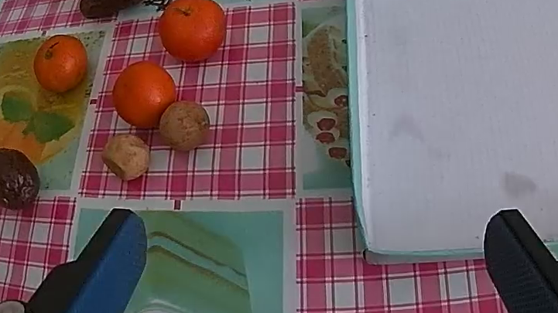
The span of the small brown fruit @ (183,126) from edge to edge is 0.025 m.
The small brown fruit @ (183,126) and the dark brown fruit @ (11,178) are 0.106 m apart.
